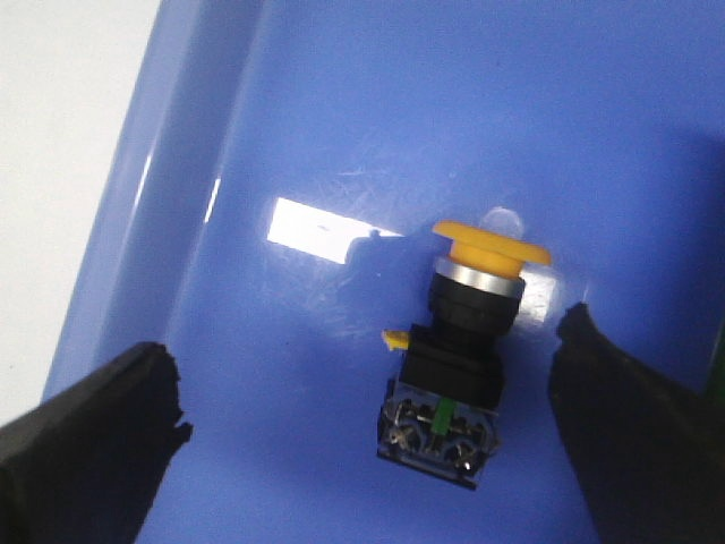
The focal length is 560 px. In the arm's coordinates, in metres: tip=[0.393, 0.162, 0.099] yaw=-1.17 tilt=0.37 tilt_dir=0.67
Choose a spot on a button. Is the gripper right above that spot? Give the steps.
Button: pixel (459, 340)
Spot straight below the gripper: (380, 342)
Offset right in the picture ≈ 0.025 m
Offset up in the picture ≈ 0.006 m
Picture right, in the arm's axes = (cos(yaw), sin(yaw)) = (cos(-1.17), sin(-1.17)) = (0.390, -0.921)
Picture up, in the arm's axes = (-sin(yaw), cos(yaw)) = (0.921, 0.390)
Move = offset right × picture right + offset up × picture up = 0.025 × (0.390, -0.921) + 0.006 × (0.921, 0.390) = (0.015, -0.021) m
Goal = tip + move = (0.393, 0.162) + (0.015, -0.021) = (0.408, 0.141) m
Length of the move = √(0.015² + (-0.021)²) = 0.026 m
Lined up (within 0.02 m)? 0.026 ≥ 0.02, so no
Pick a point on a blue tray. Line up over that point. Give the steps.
Blue tray: pixel (341, 136)
Spot straight below the gripper: (380, 342)
Offset right in the picture ≈ -0.016 m
Offset up in the picture ≈ 0.073 m
Picture right, in the arm's axes = (cos(yaw), sin(yaw)) = (cos(-1.17), sin(-1.17)) = (0.390, -0.921)
Picture up, in the arm's axes = (-sin(yaw), cos(yaw)) = (0.921, 0.390)
Move = offset right × picture right + offset up × picture up = -0.016 × (0.390, -0.921) + 0.073 × (0.921, 0.390) = (0.061, 0.043) m
Goal = tip + move = (0.393, 0.162) + (0.061, 0.043) = (0.454, 0.205) m
Length of the move = √(0.061² + 0.043²) = 0.075 m
Lined up to begin with (within 0.02 m)? 0.075 ≥ 0.02, so no
